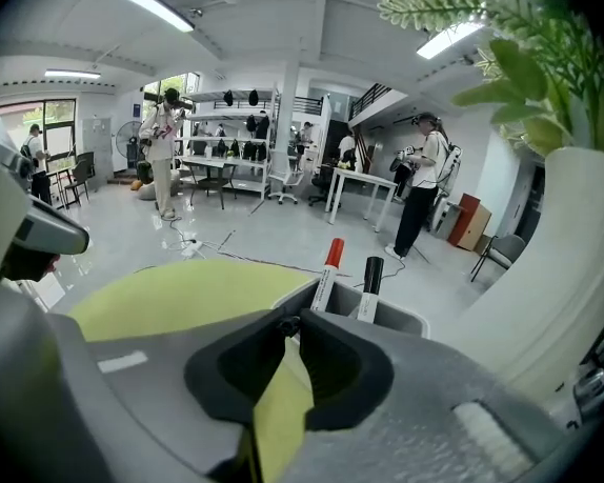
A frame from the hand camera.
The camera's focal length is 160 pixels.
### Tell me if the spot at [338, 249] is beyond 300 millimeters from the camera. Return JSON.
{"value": false}

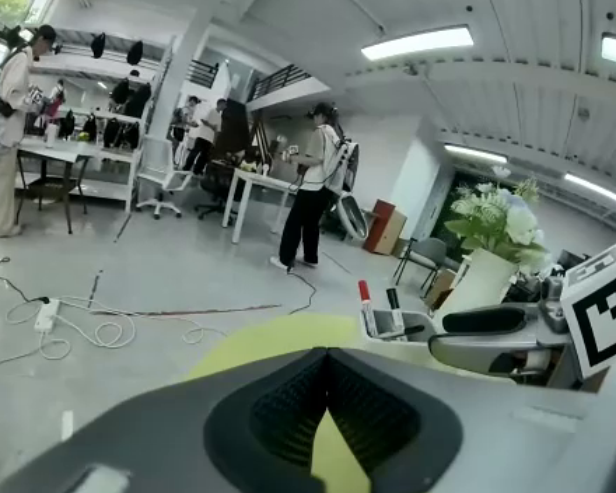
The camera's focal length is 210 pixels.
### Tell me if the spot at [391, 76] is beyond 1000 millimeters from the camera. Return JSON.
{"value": true}

